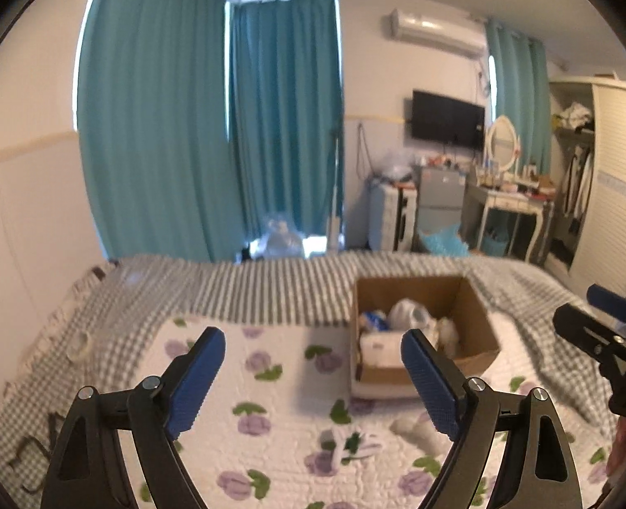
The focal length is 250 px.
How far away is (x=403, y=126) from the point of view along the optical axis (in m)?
1.73

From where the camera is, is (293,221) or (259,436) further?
(293,221)

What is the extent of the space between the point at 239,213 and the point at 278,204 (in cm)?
33.8

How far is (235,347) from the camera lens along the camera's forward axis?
396 mm

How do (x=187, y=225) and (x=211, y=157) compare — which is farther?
(x=211, y=157)

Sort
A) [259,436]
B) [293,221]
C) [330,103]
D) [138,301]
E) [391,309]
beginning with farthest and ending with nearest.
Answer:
[293,221] → [330,103] → [138,301] → [391,309] → [259,436]

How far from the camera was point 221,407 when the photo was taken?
0.29 m

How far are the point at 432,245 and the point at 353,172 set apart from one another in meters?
0.87

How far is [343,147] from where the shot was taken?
1.86 m

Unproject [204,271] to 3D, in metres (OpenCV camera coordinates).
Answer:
(-0.277, 0.041, 0.604)

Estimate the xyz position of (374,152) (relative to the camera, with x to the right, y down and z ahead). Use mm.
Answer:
(487, -807, 1847)

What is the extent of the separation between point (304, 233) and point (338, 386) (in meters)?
1.89

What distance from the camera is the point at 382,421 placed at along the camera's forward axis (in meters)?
0.29

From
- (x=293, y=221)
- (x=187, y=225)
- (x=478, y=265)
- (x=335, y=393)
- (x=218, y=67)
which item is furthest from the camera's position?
(x=293, y=221)

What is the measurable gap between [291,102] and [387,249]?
1371mm

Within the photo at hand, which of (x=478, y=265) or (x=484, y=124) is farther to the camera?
(x=484, y=124)

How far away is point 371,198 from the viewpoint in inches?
74.65

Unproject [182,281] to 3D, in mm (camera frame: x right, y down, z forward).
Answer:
(-319, 63, 561)

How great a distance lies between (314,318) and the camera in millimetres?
456

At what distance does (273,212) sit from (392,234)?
1.01 meters

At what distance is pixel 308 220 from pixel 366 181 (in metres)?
0.59

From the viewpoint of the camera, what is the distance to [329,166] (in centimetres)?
197.8

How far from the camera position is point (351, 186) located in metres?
1.99
